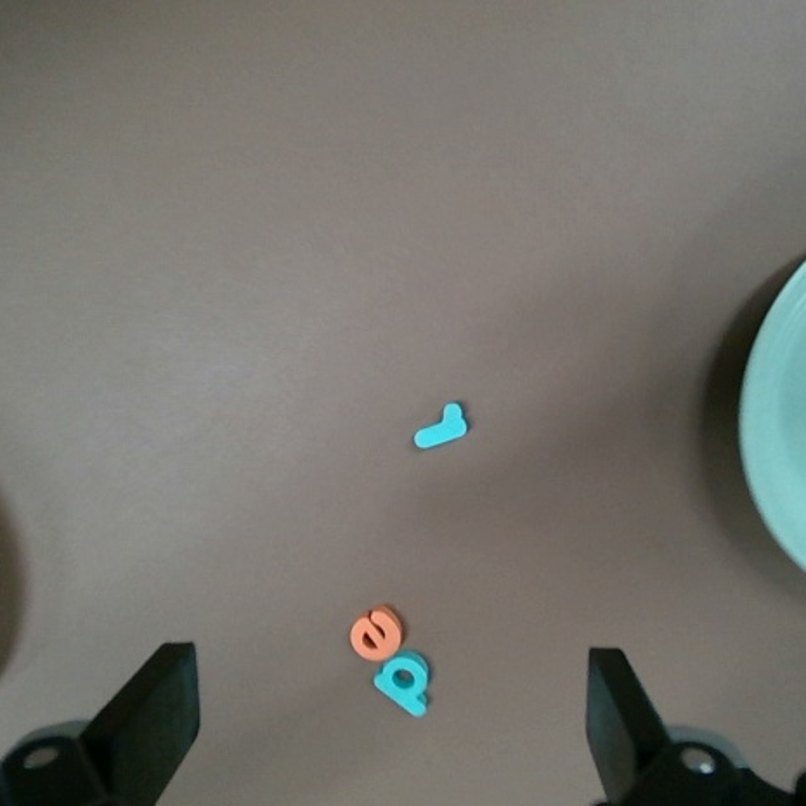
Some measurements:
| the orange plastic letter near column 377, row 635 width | 26 millimetres |
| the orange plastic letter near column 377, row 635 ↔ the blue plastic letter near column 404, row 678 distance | 30 millimetres |
